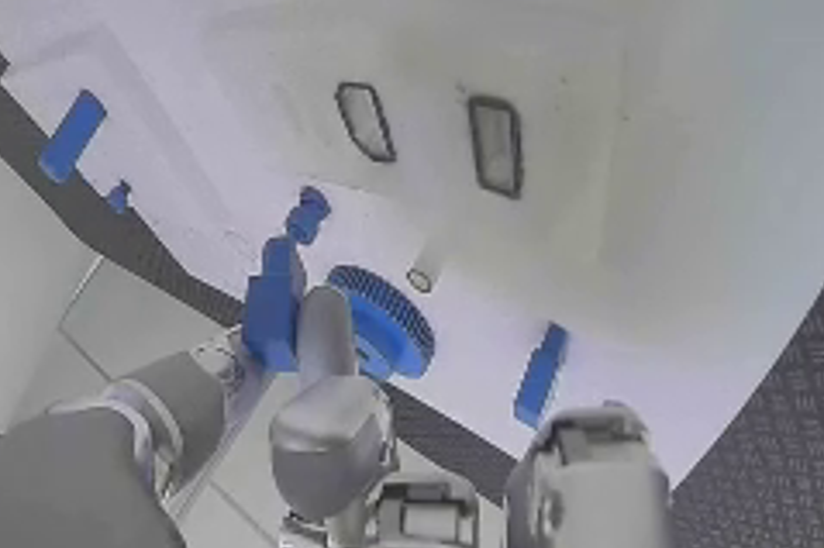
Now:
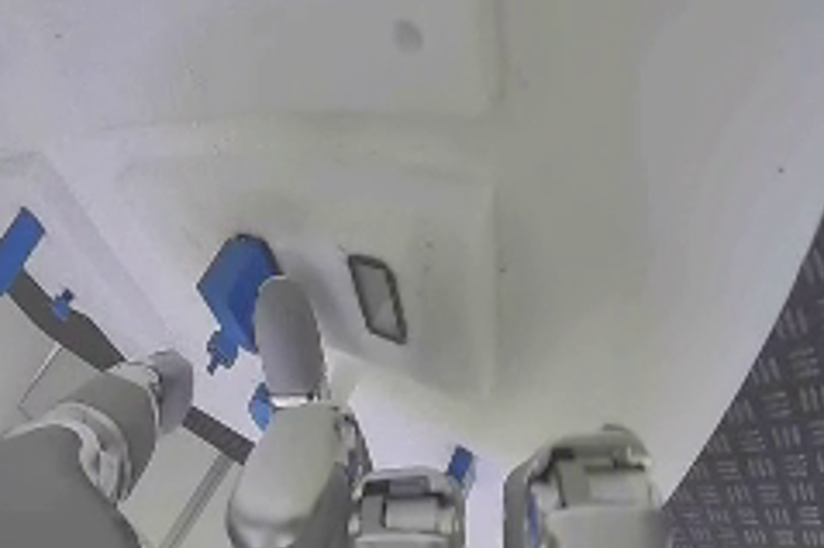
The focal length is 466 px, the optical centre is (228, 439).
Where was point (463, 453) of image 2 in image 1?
[557, 331]
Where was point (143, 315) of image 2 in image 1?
[208, 205]
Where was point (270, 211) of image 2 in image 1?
[382, 54]
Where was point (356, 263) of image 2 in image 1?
[477, 105]
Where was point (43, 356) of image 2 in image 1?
[87, 267]
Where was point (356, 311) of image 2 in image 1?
[469, 163]
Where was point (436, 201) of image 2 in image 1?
[568, 39]
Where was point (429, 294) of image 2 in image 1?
[551, 141]
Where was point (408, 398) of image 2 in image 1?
[505, 269]
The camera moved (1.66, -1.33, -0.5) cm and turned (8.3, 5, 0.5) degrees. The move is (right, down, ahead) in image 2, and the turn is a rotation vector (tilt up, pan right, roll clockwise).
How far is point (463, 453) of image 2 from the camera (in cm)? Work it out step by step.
In image 1: (557, 331)
Lens distortion: too large to triangulate
Depth ~ 14.4 cm
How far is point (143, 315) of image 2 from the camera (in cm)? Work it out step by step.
In image 1: (208, 205)
Lens distortion: too large to triangulate
Depth ~ 25.3 cm
